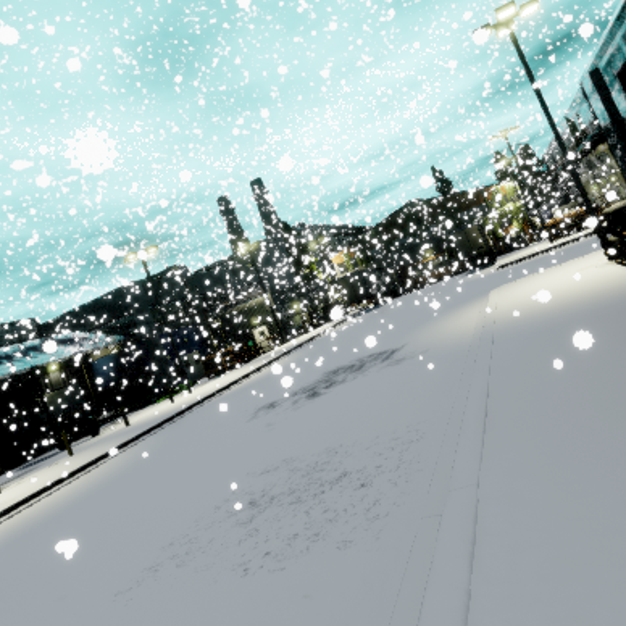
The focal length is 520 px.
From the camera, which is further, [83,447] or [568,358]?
[83,447]

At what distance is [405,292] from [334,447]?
165 ft

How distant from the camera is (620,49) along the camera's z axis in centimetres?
874

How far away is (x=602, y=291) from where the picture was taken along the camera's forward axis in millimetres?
13417

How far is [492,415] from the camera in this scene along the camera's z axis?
7608 mm

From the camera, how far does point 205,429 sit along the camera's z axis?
18726mm

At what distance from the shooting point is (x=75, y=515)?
13.5 meters

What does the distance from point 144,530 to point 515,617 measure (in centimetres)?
790

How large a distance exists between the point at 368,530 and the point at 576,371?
4088 mm

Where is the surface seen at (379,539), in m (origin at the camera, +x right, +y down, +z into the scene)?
(0.74, 2.45, 6.03)

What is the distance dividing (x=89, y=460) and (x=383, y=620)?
732 inches

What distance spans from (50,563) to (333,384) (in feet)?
30.8

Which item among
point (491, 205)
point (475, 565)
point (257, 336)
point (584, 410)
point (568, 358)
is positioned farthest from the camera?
point (491, 205)

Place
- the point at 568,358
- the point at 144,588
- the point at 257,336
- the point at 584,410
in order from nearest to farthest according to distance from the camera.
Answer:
the point at 584,410 → the point at 144,588 → the point at 568,358 → the point at 257,336

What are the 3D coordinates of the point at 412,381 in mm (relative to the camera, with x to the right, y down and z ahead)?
(2485, 1624, 13198)

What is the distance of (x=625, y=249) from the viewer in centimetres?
1474

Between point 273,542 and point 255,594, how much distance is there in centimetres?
113

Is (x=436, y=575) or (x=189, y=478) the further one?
(x=189, y=478)

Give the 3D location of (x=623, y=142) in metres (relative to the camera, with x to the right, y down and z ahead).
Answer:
(6.50, -3.60, 10.44)

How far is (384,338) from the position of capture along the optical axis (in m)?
24.7

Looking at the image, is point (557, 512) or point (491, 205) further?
point (491, 205)

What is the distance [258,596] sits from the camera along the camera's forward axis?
5.92 meters

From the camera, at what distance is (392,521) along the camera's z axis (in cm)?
631
